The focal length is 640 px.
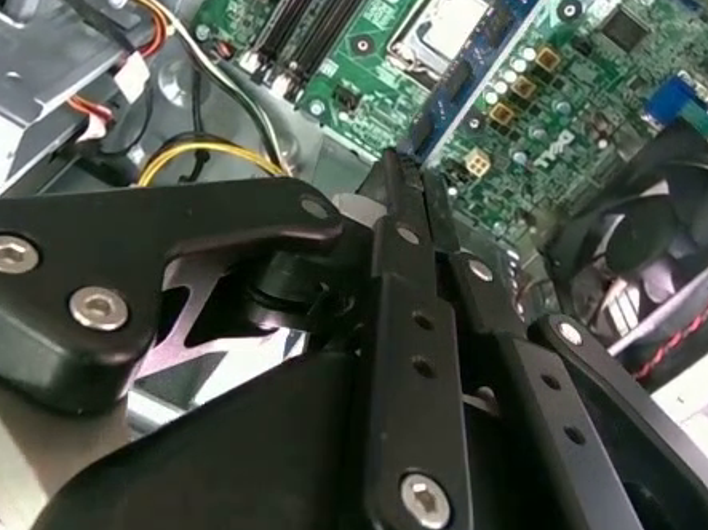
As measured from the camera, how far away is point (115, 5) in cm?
29.5

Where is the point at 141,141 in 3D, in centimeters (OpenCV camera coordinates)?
(-13.0, -7.6, 38.4)

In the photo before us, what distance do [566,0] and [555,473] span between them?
291mm

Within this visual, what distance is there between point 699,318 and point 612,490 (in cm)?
17.9

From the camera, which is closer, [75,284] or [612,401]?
[75,284]

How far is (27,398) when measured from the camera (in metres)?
0.074

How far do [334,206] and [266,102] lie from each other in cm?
25.7

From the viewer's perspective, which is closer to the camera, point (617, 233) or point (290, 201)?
point (290, 201)

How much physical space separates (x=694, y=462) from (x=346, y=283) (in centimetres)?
6.3

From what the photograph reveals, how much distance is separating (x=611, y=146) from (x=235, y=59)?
0.214 meters

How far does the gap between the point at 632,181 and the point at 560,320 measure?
197mm

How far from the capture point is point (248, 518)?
65 mm

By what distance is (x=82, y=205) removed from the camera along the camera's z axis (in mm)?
89

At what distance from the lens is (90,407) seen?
7.5cm

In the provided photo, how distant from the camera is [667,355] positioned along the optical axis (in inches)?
9.56

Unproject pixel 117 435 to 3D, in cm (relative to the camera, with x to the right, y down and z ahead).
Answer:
(-2.8, 2.0, 7.6)

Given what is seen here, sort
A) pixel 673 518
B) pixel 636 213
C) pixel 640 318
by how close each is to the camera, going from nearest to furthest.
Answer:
pixel 673 518, pixel 640 318, pixel 636 213

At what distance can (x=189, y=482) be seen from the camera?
65 millimetres

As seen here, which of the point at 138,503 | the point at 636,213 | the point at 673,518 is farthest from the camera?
the point at 636,213

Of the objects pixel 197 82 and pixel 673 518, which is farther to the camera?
pixel 197 82

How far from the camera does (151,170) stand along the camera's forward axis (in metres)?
0.317

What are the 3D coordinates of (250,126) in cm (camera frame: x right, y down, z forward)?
(-6.1, -8.2, 37.2)

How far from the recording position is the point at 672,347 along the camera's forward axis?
0.790 ft
